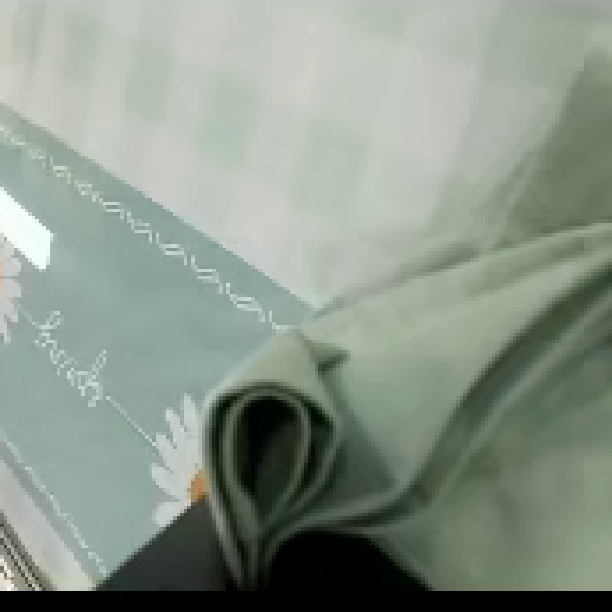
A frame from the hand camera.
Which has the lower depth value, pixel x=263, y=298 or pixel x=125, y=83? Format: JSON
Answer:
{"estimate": "pixel x=263, y=298"}
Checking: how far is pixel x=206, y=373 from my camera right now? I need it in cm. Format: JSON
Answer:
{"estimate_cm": 44.7}
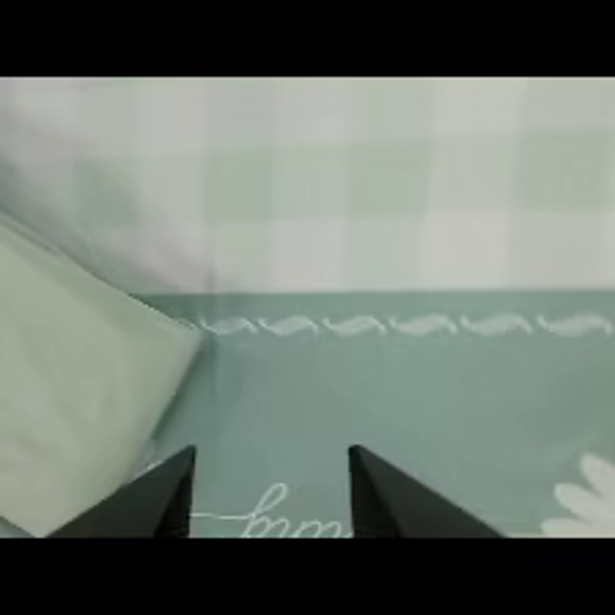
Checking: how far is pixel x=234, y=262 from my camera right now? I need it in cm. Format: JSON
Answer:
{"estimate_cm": 36.1}
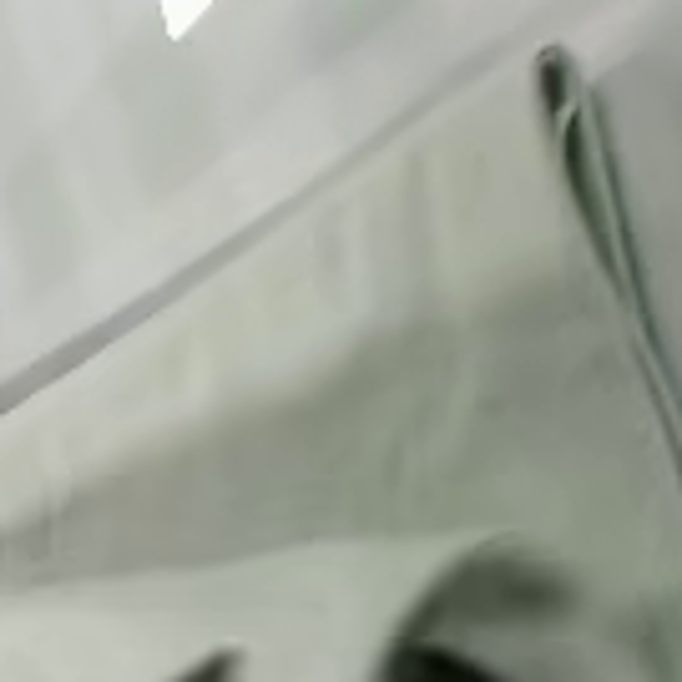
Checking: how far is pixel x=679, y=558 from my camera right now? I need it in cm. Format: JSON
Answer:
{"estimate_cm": 20.2}
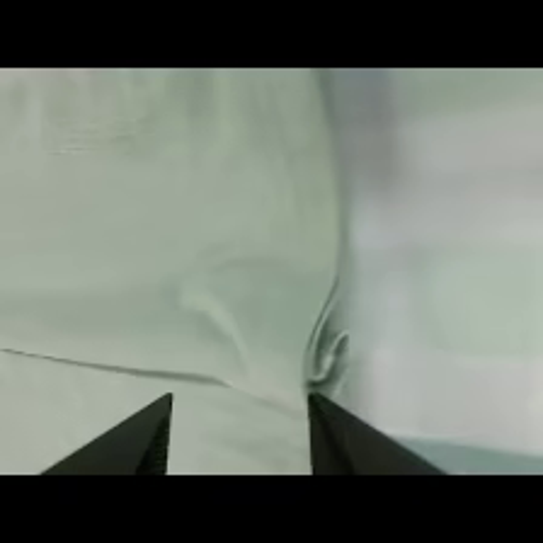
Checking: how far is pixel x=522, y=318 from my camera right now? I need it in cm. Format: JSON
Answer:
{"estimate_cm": 19.1}
